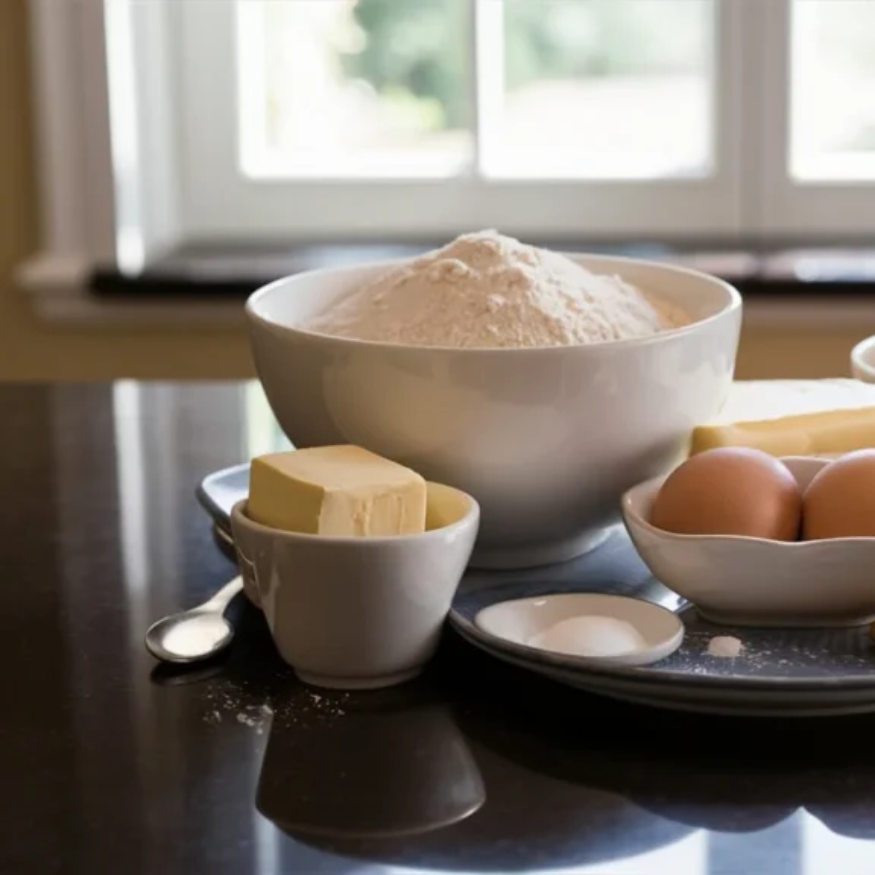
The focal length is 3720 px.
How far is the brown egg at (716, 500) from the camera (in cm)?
125.8
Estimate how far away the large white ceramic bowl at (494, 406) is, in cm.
129.3
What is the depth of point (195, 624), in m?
1.27
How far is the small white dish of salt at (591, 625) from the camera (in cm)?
123.2
